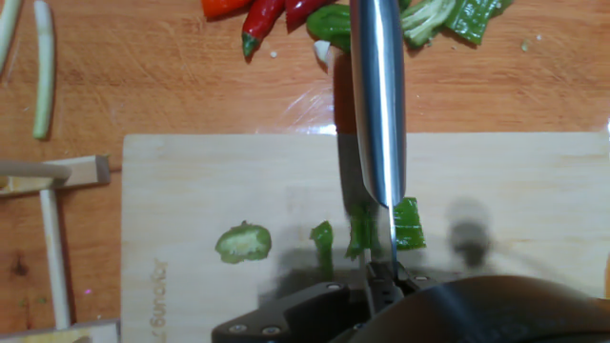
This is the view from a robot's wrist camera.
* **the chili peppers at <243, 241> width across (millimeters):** 24
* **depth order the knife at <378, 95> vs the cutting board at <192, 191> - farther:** cutting board
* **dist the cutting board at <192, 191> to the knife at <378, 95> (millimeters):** 162
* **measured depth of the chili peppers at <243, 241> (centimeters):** 29
